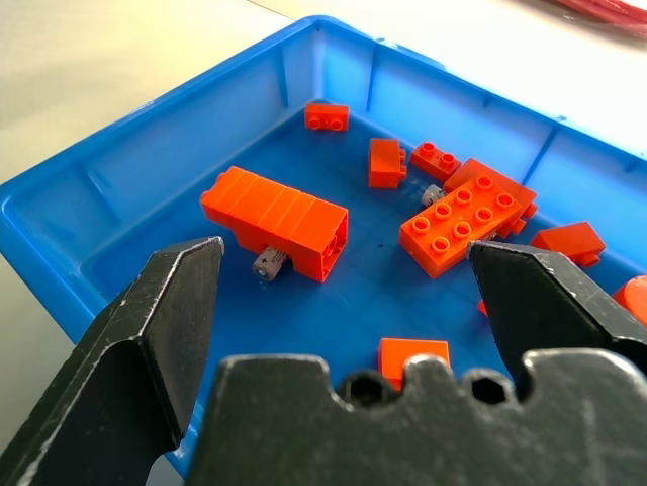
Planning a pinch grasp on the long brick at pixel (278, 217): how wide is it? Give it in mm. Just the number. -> 40
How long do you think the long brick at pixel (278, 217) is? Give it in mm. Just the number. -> 78
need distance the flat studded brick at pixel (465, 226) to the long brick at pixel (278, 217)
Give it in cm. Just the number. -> 9.9
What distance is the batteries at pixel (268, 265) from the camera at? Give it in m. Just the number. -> 0.206
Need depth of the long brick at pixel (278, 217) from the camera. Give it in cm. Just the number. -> 20.4
